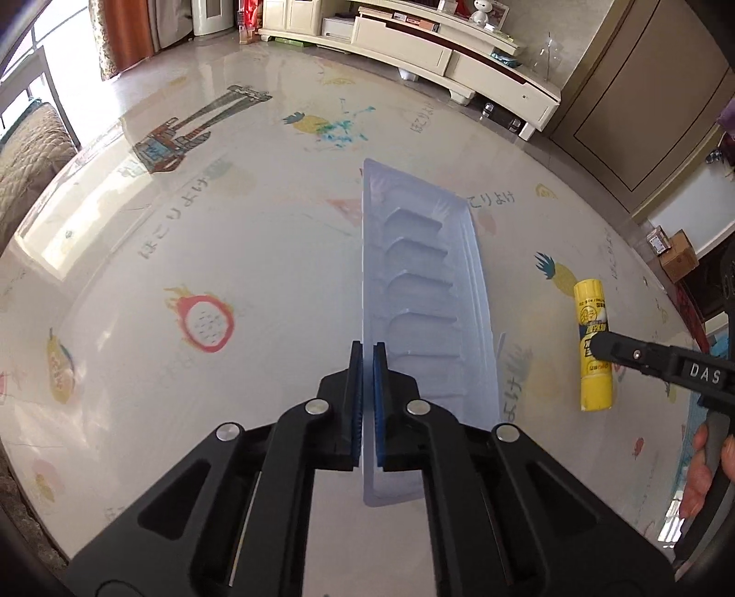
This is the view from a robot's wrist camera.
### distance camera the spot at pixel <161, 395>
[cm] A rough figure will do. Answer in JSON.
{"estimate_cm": 12}

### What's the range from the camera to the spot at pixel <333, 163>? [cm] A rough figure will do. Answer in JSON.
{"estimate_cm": 22}

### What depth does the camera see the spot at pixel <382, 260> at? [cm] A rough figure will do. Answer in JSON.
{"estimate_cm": 14}

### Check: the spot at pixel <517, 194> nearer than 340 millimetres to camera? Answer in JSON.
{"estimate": true}

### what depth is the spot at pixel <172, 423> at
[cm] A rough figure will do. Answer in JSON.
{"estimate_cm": 12}

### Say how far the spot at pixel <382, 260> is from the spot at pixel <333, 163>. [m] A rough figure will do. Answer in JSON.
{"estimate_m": 0.12}

